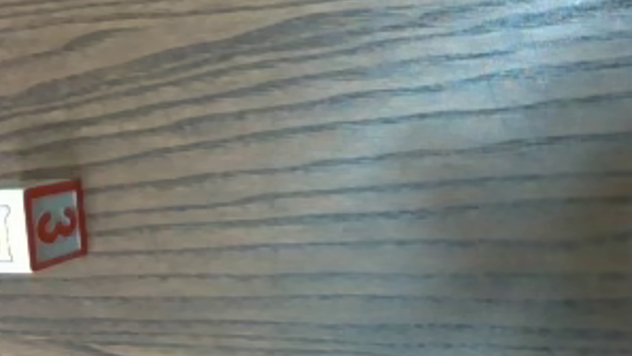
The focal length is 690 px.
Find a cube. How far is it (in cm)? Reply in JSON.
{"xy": [24, 224], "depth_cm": 23.4}
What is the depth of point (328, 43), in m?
0.227
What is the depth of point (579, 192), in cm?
20.5
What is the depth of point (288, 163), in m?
0.235
